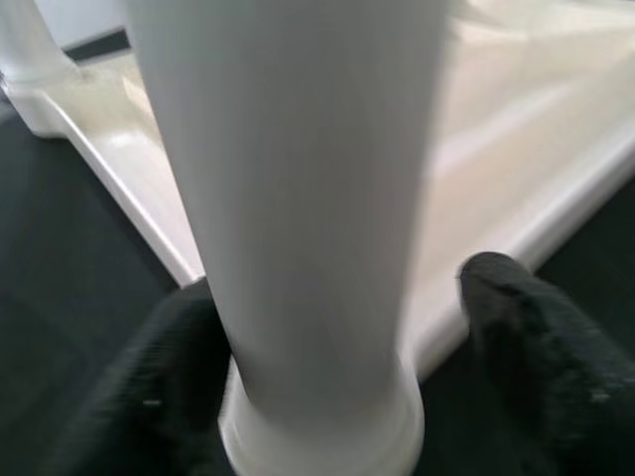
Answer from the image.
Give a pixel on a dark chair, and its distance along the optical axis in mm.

Not in view.

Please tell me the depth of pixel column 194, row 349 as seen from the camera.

67 mm.

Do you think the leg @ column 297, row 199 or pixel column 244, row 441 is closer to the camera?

The leg @ column 297, row 199.

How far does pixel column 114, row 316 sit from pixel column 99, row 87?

188 mm.

